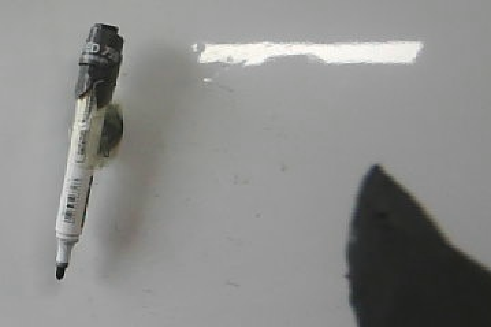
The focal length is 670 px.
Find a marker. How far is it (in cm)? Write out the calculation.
Location: (103, 51)
Edge pixels: (57, 278), (107, 25)
Apparent size = √((107 − 57)² + (278 − 25)²) = 258 px
Actual size ≈ 13.7 cm
Depth = focal length × actual size ÷ apparent size = 670 × 13.7 ÷ 258 = 35.6 cm
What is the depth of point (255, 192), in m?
0.37
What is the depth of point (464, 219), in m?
0.37
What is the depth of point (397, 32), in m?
0.37
